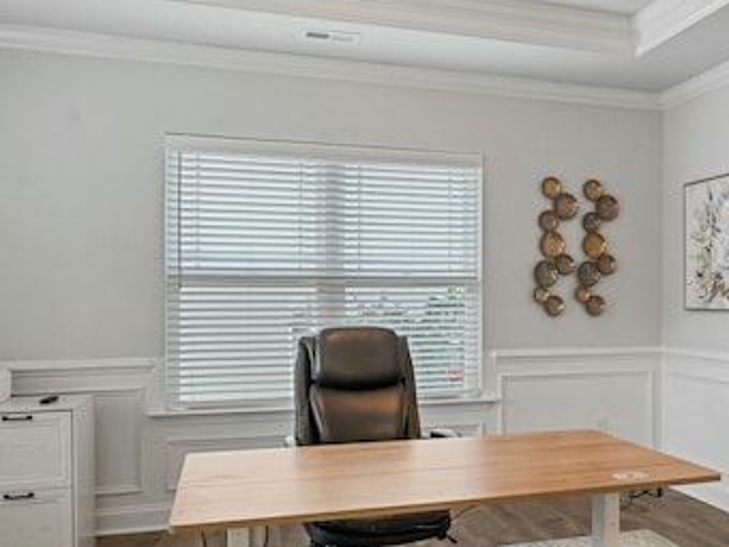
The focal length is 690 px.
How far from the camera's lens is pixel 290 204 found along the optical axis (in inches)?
154

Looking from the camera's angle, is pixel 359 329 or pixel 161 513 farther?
pixel 161 513

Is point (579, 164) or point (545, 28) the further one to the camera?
point (579, 164)

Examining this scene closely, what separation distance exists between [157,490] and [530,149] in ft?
9.57

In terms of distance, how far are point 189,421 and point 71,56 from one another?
196cm

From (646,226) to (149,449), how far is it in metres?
3.30

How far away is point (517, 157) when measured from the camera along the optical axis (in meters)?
4.21

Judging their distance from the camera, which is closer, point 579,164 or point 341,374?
point 341,374

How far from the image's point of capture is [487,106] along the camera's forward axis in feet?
13.7

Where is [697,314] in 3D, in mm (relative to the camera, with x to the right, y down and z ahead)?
(2059, 251, 4048)

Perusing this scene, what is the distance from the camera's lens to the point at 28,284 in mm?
3610

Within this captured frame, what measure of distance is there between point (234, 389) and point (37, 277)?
44.2 inches

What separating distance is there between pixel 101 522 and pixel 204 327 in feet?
3.71

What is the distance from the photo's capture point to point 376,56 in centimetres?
386

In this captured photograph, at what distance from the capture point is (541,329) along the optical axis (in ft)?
13.8

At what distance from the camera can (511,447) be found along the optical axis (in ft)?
7.37

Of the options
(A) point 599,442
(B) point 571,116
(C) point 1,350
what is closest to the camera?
(A) point 599,442

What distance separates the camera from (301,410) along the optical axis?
2.71 meters

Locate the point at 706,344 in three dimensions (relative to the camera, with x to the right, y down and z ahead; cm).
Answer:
(208, 43, 396)

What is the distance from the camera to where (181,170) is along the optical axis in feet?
12.4

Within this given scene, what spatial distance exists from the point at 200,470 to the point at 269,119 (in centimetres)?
236

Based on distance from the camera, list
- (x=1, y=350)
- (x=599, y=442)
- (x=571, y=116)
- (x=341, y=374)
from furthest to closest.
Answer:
(x=571, y=116), (x=1, y=350), (x=341, y=374), (x=599, y=442)

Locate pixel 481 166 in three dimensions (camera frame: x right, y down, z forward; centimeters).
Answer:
(72, -64, 415)
